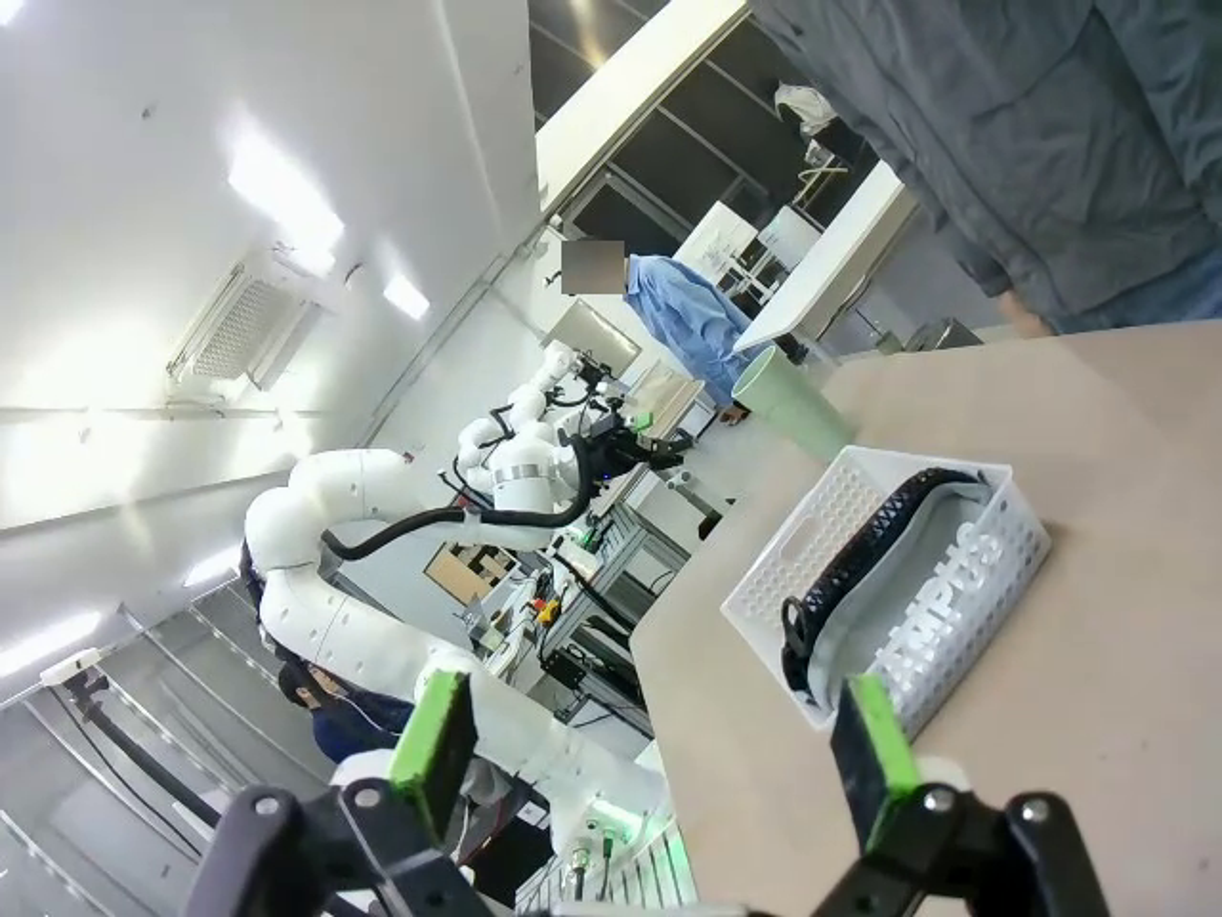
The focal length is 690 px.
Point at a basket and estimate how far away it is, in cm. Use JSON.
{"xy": [919, 639], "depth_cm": 41.3}
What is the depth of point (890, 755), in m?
0.102
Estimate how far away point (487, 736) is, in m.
0.889
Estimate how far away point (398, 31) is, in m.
2.107
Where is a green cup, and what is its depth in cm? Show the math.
Location: (778, 392)
Edges: (775, 428), (814, 389)
Apparent size = √((814 - 775)² + (428 - 389)²) = 55 px
True size ≈ 7.2 cm
Depth = focal length · true size / apparent size = 690 · 7.2 / 55 = 90.3 cm
